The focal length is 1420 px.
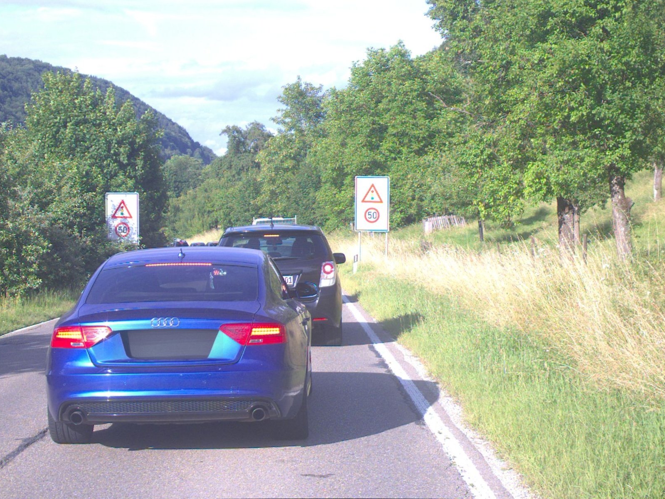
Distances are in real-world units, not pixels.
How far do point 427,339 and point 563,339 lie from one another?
424 centimetres

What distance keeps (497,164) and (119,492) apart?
74.6 ft

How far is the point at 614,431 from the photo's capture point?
31.0ft

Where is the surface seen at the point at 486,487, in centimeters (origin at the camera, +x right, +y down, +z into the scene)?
(91, 140, 844)

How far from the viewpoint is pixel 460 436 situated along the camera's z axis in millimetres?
10547

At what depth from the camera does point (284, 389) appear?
9216 mm

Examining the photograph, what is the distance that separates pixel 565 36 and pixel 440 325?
7.35 meters

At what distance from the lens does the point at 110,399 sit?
9.08m

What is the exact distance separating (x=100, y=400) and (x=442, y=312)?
13133 millimetres

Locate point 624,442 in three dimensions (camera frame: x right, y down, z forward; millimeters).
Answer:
(1855, 1217, 9052)

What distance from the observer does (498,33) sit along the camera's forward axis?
26092 millimetres

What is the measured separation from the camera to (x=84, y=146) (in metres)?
59.4

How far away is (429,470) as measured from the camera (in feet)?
29.4

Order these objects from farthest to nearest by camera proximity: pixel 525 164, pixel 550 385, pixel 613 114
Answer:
pixel 525 164 > pixel 613 114 > pixel 550 385

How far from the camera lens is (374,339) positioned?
20.0 m

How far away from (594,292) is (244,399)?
275 inches

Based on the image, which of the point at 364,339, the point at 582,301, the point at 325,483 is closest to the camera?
the point at 325,483

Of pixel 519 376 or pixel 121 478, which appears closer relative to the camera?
pixel 121 478

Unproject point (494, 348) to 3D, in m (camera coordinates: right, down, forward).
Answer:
(1.74, 1.06, 15.32)

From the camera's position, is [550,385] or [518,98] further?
[518,98]

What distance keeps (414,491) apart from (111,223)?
4965cm

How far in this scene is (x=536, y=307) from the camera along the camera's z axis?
1782cm

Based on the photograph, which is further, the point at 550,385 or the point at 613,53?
the point at 613,53
